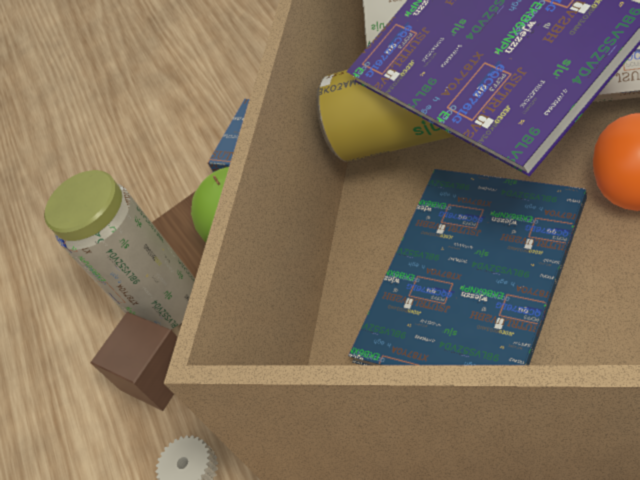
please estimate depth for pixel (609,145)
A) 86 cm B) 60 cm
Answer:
B)
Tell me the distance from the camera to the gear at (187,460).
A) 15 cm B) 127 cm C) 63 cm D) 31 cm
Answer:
C)
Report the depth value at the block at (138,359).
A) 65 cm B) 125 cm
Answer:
A)
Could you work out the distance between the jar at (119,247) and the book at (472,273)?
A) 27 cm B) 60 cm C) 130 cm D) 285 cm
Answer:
A)
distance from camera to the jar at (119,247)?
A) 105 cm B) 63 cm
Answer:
B)
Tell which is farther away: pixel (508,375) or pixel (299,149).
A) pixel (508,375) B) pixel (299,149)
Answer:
B)
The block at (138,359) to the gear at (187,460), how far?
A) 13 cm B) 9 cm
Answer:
B)
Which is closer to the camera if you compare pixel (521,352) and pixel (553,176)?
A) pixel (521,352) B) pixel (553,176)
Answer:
A)
